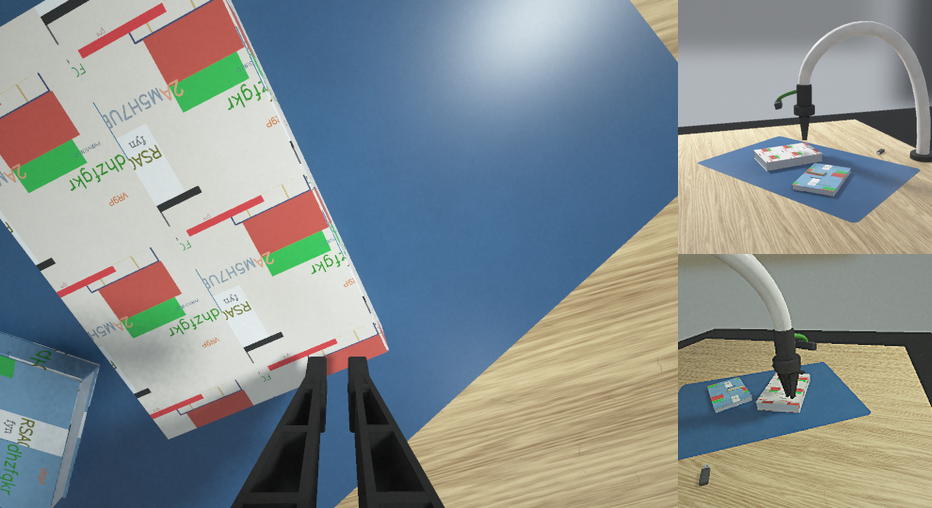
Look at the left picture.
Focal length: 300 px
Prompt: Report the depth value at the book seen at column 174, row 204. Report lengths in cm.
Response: 14.3 centimetres

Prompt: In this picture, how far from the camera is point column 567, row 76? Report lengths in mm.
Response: 158 millimetres

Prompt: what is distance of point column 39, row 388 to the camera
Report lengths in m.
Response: 0.185 metres

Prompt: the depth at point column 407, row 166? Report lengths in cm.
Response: 16.9 centimetres

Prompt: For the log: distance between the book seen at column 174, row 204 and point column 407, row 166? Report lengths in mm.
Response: 125 millimetres

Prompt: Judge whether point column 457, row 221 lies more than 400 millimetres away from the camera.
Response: no

